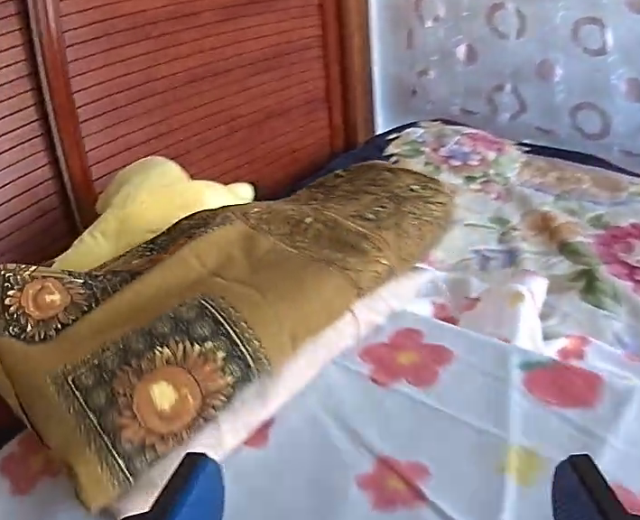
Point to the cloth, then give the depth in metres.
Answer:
[176, 329], 0.322 metres

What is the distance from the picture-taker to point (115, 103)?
860mm

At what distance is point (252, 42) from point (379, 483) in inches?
38.31

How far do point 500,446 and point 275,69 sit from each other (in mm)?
1003

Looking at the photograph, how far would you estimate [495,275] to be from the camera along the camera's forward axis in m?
0.913

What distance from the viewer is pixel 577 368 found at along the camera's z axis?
34.4 centimetres

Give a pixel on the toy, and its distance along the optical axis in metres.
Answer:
[158,203], 0.642 metres

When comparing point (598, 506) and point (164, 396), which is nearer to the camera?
point (598, 506)

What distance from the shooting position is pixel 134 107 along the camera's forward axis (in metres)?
0.893

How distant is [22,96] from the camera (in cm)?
73.0

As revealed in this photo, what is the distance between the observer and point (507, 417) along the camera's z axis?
317 millimetres

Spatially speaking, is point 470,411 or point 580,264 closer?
point 470,411

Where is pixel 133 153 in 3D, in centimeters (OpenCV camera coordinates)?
(-31.8, -18.5, 91.4)

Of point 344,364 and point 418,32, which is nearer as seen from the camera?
point 344,364

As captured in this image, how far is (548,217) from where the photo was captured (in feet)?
3.549

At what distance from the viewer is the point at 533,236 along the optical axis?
1.018m

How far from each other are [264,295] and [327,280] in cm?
4.4

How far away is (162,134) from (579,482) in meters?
0.960

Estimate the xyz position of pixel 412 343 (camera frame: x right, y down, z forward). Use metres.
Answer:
(0.064, 0.058, 0.388)
